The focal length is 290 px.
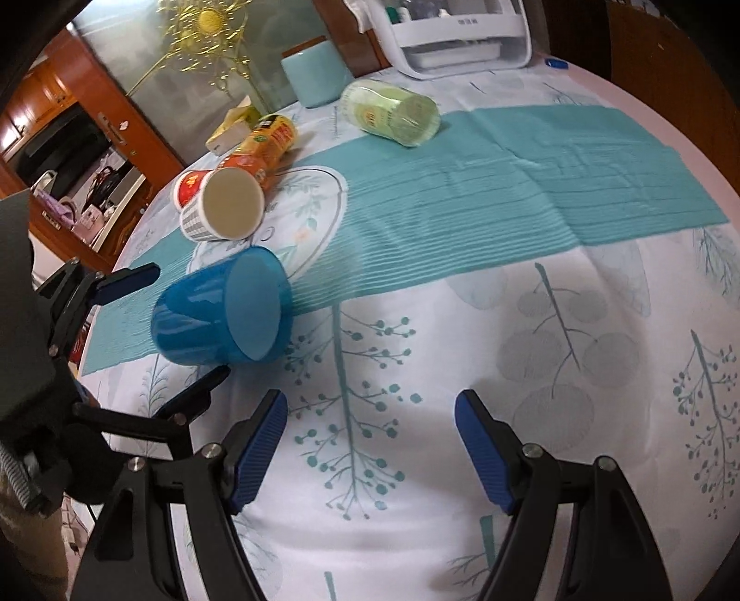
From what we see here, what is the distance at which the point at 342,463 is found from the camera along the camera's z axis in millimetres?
131

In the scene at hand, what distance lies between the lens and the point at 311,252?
0.210 m

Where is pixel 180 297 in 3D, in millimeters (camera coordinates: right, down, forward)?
(-117, -13, 146)

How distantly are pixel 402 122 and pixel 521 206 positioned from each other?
5.23 inches

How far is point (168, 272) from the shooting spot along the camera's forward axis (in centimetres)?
29.6

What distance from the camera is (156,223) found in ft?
1.436

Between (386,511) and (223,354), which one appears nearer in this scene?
(386,511)

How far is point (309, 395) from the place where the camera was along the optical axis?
0.154m

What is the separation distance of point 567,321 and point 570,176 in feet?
0.442

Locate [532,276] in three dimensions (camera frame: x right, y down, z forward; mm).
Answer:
(93, -24, 143)

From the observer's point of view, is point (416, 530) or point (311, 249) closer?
point (416, 530)

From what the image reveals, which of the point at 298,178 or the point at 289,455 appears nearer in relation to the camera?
the point at 289,455

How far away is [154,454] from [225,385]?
0.113m

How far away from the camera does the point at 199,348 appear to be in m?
0.145

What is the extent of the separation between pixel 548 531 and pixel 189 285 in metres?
0.196

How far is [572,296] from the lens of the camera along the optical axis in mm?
129

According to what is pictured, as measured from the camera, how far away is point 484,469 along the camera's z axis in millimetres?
81
